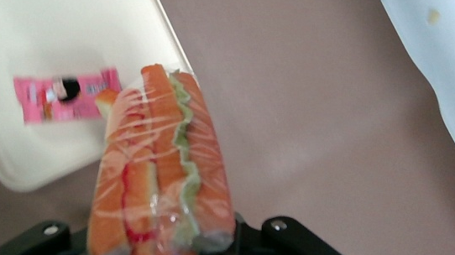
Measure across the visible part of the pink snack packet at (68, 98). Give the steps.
Real size ≈ 4.8 cm
Edge pixels: (66, 76), (70, 119)
Size in the image = sqrt((70 - 66)^2 + (119 - 76)^2) = 43 px
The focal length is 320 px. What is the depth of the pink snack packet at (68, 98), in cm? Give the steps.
Depth = focal length * real size / size in the image = 320 * 4.8 / 43 = 35.7 cm
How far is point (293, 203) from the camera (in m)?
0.426
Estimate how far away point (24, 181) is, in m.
0.394
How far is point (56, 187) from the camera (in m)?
0.398
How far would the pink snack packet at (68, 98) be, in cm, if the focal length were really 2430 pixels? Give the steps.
Depth = focal length * real size / size in the image = 2430 * 4.8 / 43 = 271.3 cm
